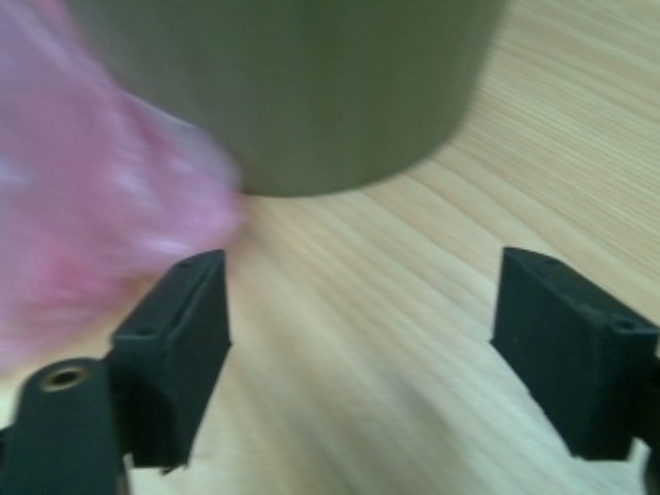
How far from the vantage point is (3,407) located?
0.13 metres

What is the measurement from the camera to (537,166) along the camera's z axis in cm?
17.8

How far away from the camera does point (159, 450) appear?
0.221 ft

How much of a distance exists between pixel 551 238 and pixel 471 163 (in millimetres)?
43

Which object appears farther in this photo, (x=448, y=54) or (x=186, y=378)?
(x=448, y=54)

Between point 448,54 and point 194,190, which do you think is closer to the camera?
point 448,54

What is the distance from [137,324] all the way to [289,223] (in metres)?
0.10

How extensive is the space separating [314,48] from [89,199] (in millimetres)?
110

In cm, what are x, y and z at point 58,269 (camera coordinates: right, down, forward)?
(-9.5, 0.8, 15.6)

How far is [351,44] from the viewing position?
0.12m

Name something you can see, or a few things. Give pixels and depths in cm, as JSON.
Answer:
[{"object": "blurred bag", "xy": [23, 225], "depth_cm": 16.4}, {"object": "bucket", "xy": [304, 83], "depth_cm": 12.9}]

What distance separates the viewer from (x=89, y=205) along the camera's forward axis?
0.17 meters

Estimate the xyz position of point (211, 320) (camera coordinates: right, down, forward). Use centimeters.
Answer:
(-2.2, 1.4, 8.4)

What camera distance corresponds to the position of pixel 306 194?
0.561 ft

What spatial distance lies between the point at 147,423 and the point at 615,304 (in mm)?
76

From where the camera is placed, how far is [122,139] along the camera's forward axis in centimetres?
18.2

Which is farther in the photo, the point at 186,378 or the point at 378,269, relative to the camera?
the point at 378,269

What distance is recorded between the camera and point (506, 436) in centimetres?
12.1
